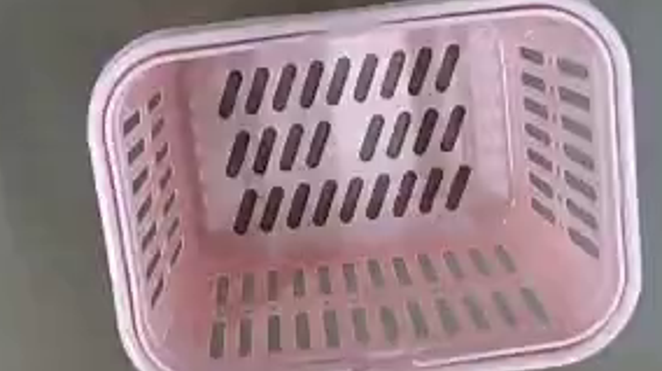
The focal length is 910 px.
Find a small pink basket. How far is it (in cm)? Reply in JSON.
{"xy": [367, 197], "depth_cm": 61.9}
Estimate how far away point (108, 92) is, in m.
0.46
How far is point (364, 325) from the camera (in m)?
0.52
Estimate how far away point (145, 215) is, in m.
0.52
